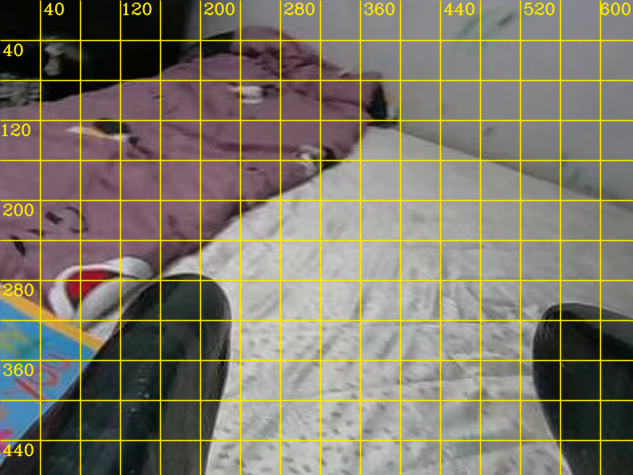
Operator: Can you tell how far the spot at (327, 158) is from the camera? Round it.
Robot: 111 cm
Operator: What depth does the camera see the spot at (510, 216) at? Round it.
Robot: 113 cm
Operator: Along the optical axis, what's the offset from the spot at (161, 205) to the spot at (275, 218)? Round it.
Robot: 12 cm
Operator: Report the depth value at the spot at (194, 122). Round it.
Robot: 107 cm
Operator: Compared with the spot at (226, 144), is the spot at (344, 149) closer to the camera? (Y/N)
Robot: N
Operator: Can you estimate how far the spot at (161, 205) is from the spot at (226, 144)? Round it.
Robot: 26 cm
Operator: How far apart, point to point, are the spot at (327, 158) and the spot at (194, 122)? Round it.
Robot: 23 cm
